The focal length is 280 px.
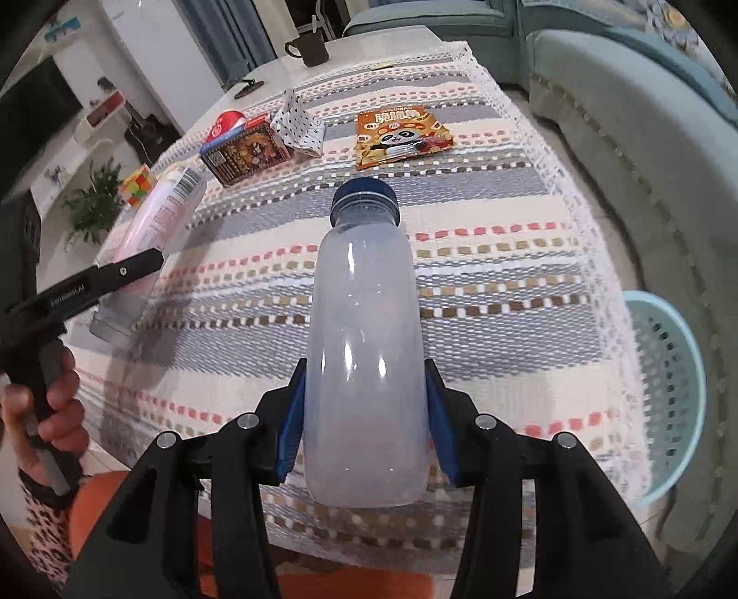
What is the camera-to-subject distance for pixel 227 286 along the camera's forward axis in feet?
0.671

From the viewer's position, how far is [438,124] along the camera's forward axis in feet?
0.731

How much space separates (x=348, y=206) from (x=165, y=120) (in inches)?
93.37

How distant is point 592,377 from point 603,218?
0.748 metres

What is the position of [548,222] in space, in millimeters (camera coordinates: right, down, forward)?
(122, -52, 160)

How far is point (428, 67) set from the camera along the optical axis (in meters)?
0.339

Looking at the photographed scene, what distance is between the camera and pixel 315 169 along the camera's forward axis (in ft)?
0.807

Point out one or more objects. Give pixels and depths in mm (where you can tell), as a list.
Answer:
- pale blue basket (669,392)
- cloudy bottle (365,350): 93 mm

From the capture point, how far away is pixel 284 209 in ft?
0.760

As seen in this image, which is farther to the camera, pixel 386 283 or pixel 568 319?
pixel 568 319

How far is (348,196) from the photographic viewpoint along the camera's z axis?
5.67 inches

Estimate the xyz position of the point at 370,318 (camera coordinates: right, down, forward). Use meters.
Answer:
(0.001, 0.006, 0.098)

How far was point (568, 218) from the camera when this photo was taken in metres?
0.158

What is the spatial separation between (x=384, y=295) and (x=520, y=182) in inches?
6.34

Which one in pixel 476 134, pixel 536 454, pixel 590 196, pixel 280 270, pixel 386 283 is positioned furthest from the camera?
pixel 590 196

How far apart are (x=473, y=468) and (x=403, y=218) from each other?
6.48 inches

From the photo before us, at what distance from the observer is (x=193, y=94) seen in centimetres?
136.6
